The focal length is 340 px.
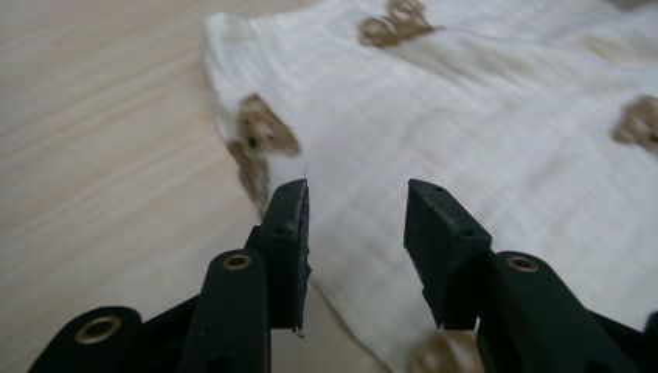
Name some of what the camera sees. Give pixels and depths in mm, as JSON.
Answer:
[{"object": "cloth", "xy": [466, 117], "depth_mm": 184}]

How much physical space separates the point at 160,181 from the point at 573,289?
0.631 feet

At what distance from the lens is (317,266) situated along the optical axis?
145mm

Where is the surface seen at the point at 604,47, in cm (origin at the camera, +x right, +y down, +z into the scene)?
(17.6, -8.9, 21.3)

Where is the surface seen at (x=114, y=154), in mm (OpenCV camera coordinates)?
(-107, -16, 167)

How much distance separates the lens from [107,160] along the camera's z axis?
0.166 metres

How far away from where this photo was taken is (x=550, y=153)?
0.175m

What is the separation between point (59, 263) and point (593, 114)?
277 millimetres

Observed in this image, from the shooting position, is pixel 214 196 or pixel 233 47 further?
pixel 233 47

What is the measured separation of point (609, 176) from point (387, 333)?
13.9 centimetres

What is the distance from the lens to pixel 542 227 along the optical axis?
0.156 meters

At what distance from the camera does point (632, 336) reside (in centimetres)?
5.9

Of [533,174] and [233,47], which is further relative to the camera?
[233,47]

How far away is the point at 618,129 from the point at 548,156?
4.8cm

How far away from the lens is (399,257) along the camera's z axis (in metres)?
0.148

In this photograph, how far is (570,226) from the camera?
0.157 m

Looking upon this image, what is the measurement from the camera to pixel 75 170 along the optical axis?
163 millimetres

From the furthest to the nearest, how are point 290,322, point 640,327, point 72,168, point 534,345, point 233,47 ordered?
1. point 233,47
2. point 72,168
3. point 640,327
4. point 290,322
5. point 534,345
